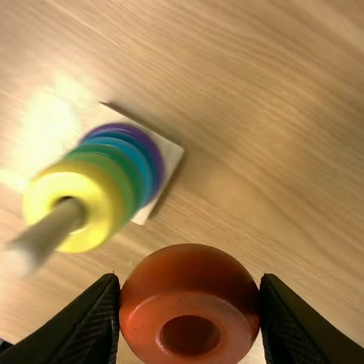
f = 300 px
how much farther the spot at pixel (23, 315) is than the spot at pixel (206, 74): 7 centimeters
how much farther the spot at pixel (97, 268) is than the spot at pixel (227, 129): 4 centimeters
how much farther the spot at pixel (325, 280) is than the spot at pixel (108, 134): 9 centimeters
distance camera to the spot at pixel (243, 333): 8 centimeters
3D dist the spot at pixel (108, 134) to the spot at pixel (243, 333): 17 centimeters
the spot at pixel (97, 268) to the spot at pixel (23, 315) straight line: 11 centimeters
point-to-point distance the spot at pixel (227, 129)–the spot at pixel (325, 280): 20 centimeters
